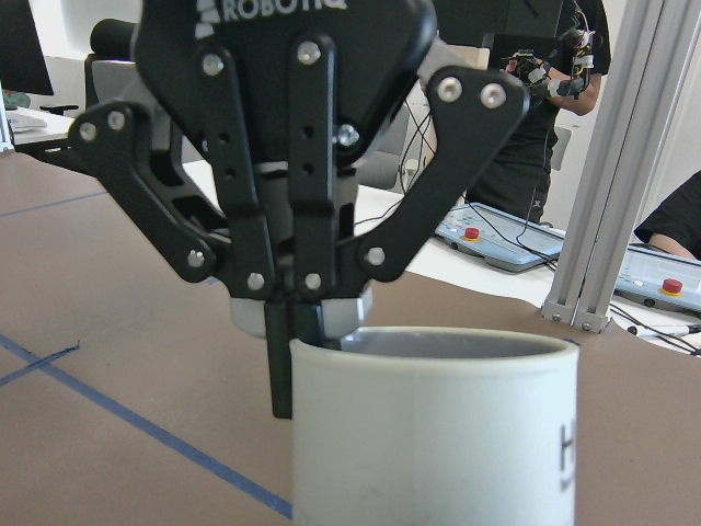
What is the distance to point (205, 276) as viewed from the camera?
149 mm

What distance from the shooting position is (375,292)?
634mm

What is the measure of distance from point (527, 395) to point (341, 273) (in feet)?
0.192

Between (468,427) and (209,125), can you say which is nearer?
(468,427)

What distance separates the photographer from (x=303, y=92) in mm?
127

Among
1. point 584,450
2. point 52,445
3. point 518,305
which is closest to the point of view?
point 52,445

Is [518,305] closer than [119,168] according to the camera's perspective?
No

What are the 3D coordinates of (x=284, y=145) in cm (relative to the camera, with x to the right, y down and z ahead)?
(-1.8, -3.1, 13.6)

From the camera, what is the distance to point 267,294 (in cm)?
14.7

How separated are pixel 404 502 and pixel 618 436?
389mm

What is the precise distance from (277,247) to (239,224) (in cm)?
1.3

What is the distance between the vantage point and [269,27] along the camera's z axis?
0.128 meters

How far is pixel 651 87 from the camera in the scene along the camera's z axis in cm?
46.9

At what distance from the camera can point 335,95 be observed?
128 millimetres

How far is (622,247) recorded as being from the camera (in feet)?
1.719

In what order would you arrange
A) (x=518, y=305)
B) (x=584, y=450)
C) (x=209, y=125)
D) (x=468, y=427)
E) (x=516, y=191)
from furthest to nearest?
(x=516, y=191)
(x=518, y=305)
(x=584, y=450)
(x=209, y=125)
(x=468, y=427)

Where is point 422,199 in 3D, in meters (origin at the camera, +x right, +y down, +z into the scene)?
(0.018, -0.016, 0.129)

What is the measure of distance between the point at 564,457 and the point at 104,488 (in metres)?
0.326

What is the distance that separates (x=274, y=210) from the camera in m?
0.143

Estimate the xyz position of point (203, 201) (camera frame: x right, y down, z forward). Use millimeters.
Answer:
(-46, -19, 157)

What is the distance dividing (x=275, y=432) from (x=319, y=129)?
0.323 meters

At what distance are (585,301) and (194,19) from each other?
21.08 inches

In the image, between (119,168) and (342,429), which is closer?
(342,429)
